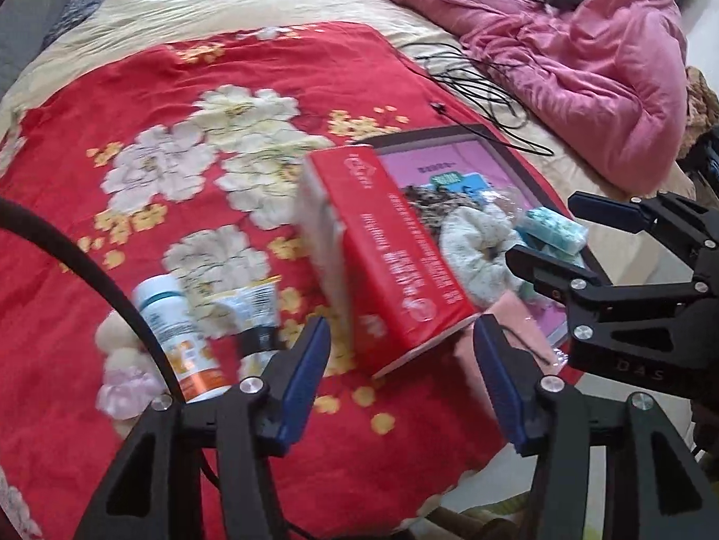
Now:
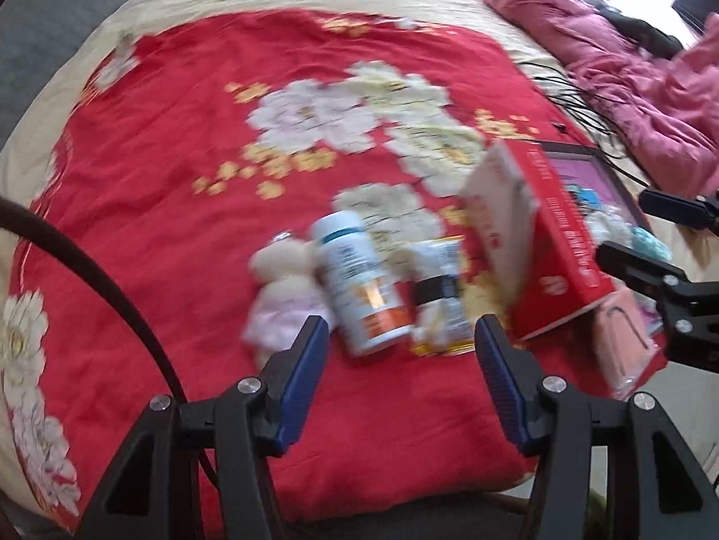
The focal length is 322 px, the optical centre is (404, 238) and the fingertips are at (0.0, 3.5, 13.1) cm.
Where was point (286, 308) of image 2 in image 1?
[119, 381]
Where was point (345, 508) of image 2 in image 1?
out of view
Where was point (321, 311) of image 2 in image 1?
[148, 379]
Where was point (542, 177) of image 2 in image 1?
[363, 187]
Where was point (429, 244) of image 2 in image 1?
[242, 292]
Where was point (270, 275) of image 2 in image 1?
[105, 350]
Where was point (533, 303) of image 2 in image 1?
[365, 344]
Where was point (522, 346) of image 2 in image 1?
[377, 385]
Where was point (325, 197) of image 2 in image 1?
[157, 257]
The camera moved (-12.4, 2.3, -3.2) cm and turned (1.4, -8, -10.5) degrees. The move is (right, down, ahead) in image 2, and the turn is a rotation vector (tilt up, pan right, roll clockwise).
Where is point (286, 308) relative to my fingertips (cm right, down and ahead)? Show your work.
In image 1: (119, 381)
Lens distortion: too large to triangulate
Estimated depth ≈ 20.4 cm
Right of the camera ≈ -8.0 cm
Down from the camera ≈ 4.7 cm
From the fingertips = (right, down, depth) - fingertips = (-8.0, 4.7, 20.4) - (0.0, 3.5, 13.1) = (-8.0, 1.2, 7.3) cm
If I closed now, would that point be between the fingertips? no
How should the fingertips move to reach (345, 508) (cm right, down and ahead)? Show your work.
In image 1: out of view, so can't triangulate
Estimated depth ≈ 15.9 cm
Right of the camera ≈ -4.0 cm
Down from the camera ≈ 18.3 cm
From the fingertips = (right, down, depth) - fingertips = (-4.0, 18.3, 15.9) - (0.0, 3.5, 13.1) = (-4.0, 14.8, 2.8) cm
If I closed now, would that point be between the fingertips? no
